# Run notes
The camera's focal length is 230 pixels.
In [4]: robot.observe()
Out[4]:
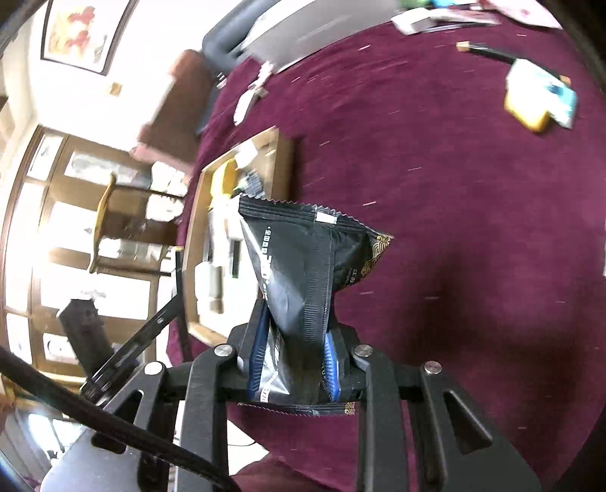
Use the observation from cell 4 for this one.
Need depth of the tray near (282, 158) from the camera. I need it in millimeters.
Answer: 286 mm
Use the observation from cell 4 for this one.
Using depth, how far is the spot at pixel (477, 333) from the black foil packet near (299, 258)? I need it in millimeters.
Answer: 158 mm
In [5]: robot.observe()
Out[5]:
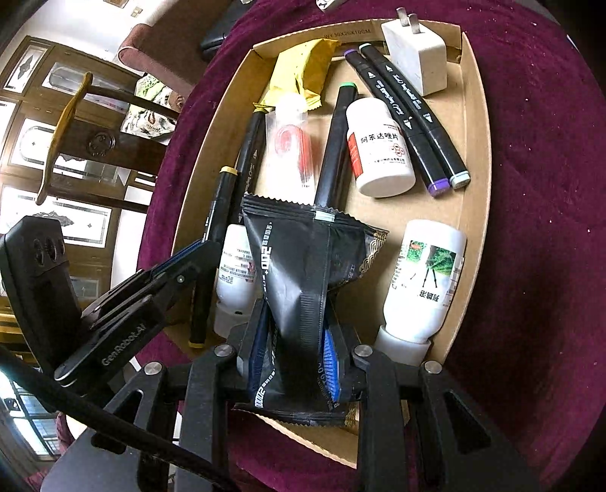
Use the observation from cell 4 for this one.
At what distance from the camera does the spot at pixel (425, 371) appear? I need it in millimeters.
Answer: 64 mm
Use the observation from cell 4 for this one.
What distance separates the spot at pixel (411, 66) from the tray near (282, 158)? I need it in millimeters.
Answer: 217 mm
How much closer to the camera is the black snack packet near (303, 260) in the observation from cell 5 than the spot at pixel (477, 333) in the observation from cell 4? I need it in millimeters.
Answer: 33 mm
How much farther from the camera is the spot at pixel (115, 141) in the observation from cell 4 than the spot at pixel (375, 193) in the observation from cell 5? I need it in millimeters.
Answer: 2239 mm
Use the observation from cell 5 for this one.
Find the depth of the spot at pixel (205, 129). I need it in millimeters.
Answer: 236 mm
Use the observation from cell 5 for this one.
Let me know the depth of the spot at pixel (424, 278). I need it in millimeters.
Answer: 93 mm
